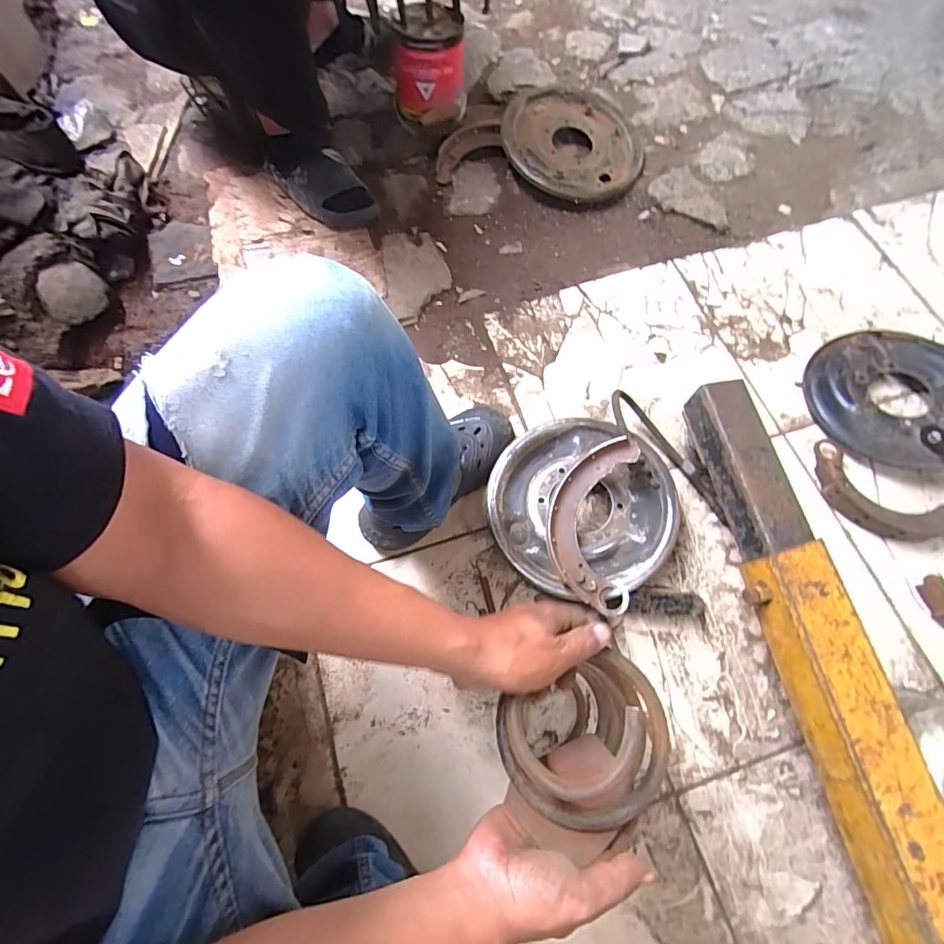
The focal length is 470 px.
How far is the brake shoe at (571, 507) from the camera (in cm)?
64.2
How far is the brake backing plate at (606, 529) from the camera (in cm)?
70.6
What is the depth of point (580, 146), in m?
0.963
